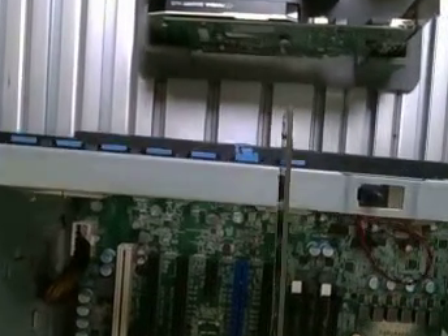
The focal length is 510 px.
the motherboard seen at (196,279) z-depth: 14 inches.
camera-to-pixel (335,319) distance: 14 inches.
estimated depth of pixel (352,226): 14 inches.
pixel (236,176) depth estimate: 8 inches.
